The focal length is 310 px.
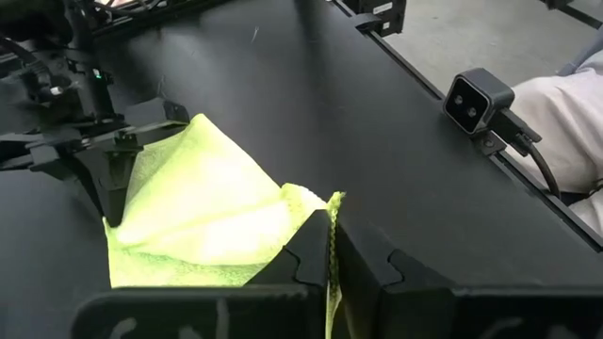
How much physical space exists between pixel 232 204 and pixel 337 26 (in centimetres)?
30.0

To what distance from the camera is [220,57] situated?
0.425 metres

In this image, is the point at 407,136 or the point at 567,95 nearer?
the point at 407,136

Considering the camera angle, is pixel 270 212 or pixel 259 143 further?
pixel 259 143

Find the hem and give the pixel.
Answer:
(332, 234)

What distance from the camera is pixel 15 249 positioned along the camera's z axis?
0.950 feet

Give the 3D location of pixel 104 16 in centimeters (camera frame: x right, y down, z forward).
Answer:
(-32.8, -25.6, 49.5)

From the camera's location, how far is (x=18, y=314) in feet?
0.827

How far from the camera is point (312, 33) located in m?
0.429

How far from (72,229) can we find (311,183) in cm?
23.8

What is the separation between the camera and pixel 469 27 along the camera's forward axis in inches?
69.61

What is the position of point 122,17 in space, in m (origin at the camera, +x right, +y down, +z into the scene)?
(-0.300, -0.258, 0.501)

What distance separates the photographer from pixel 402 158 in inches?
11.44

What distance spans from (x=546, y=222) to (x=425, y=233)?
3.72 inches

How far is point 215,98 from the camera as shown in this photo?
37.6cm

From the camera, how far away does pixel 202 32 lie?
0.469 metres

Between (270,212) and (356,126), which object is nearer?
(270,212)

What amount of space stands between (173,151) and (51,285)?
6.28 inches
